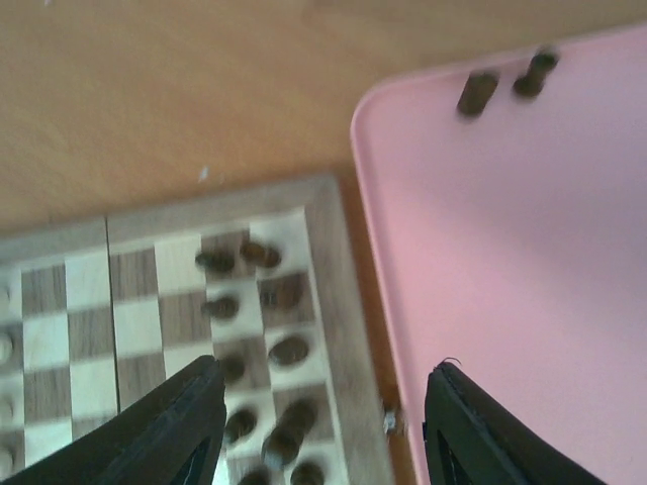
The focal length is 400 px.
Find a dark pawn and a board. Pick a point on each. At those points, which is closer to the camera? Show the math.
Dark pawn: pixel (281, 447), depth ≈ 16.2 cm
Board: pixel (135, 290), depth ≈ 23.2 cm
Compare the depths: 16.2 < 23.2
Answer: dark pawn
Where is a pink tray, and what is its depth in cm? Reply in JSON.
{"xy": [506, 214], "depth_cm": 23.8}
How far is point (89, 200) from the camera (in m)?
0.275
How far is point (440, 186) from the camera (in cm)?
24.5
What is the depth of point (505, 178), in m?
0.241
